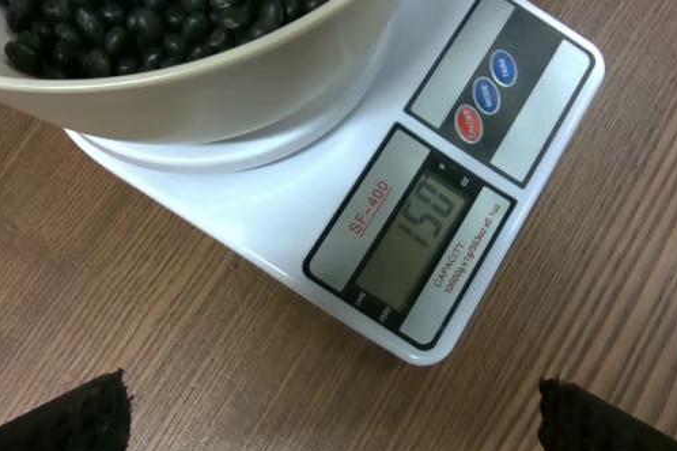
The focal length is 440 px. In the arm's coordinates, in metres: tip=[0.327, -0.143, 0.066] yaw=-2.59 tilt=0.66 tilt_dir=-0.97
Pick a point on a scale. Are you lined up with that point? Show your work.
Scale: pixel (522, 110)
Where the gripper would land if lowered straight down: (351, 373)
Error right in the picture: about 0.069 m
Error up in the picture: about 0.102 m
Picture right, in the arm's axes = (cos(yaw), sin(yaw)) = (cos(-2.59), sin(-2.59)) = (-0.852, -0.524)
Picture up, in the arm's axes = (-sin(yaw), cos(yaw)) = (0.524, -0.852)
Move = error right * picture right + error up * picture up = 0.069 * (-0.852, -0.524) + 0.102 * (0.524, -0.852) = (-0.005, -0.123) m
Target = tip + move = (0.327, -0.143) + (-0.005, -0.123) = (0.322, -0.266) m
Length of the move = sqrt((-0.005)^2 + (-0.123)^2) = 0.123 m
Lined up (within 0.02 m)? 0.123 >= 0.02, so no
